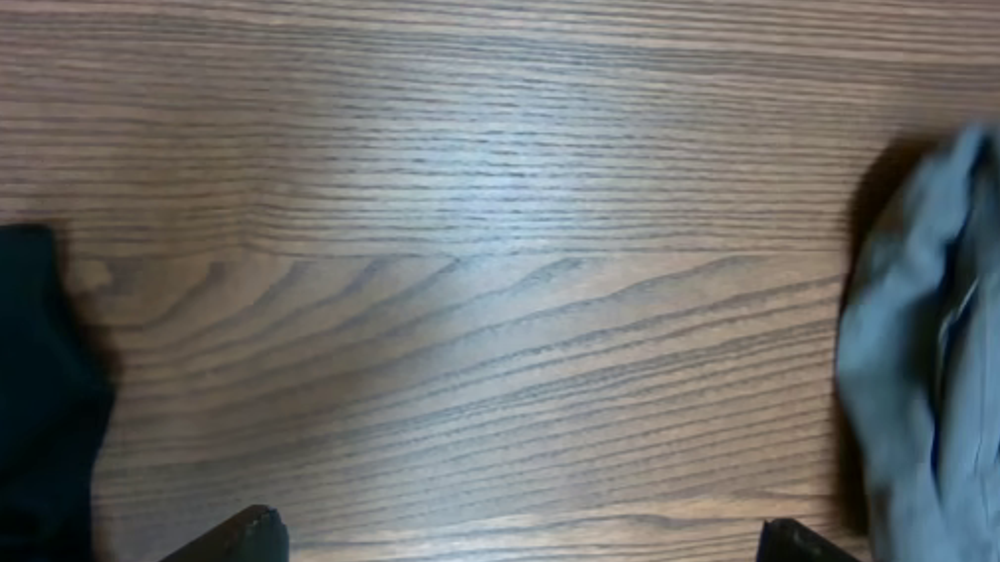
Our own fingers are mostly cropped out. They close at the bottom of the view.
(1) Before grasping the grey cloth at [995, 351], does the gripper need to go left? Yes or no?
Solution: no
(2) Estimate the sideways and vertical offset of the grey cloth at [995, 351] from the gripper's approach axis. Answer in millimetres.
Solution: right: 205 mm, down: 64 mm
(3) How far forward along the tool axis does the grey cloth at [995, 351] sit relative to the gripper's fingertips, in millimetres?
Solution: roughly 172 mm
